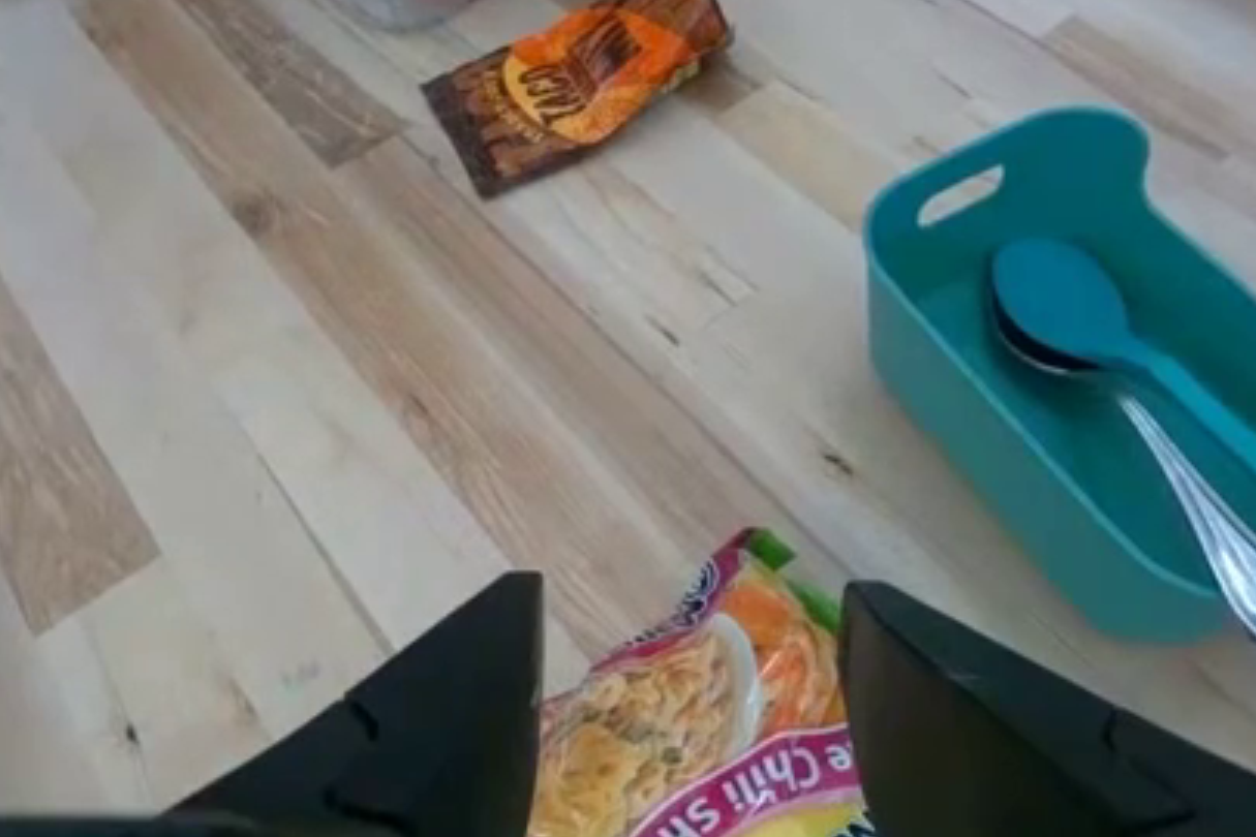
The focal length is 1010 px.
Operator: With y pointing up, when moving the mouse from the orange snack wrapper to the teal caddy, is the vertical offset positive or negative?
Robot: negative
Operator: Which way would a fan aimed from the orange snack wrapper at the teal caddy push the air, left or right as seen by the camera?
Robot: right
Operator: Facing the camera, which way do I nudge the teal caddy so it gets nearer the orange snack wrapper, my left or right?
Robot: right
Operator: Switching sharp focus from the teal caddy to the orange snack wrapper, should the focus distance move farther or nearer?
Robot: farther
